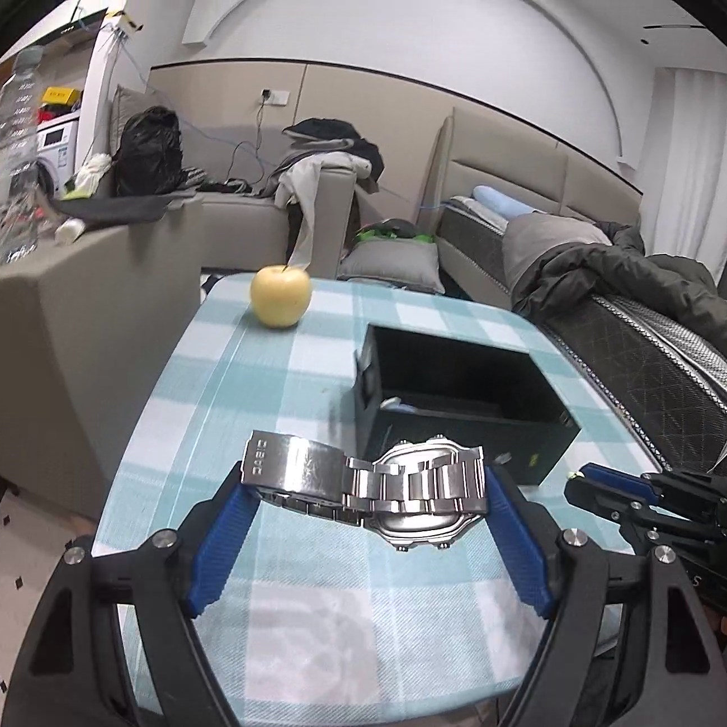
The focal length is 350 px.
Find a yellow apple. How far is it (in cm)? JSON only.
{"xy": [279, 288], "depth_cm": 36.8}
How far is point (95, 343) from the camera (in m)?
0.251
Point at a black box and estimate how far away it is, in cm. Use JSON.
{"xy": [475, 395], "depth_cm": 35.6}
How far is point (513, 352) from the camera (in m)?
0.325
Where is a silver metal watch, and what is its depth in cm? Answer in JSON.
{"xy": [422, 493], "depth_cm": 10.8}
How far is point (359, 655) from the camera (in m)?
0.147
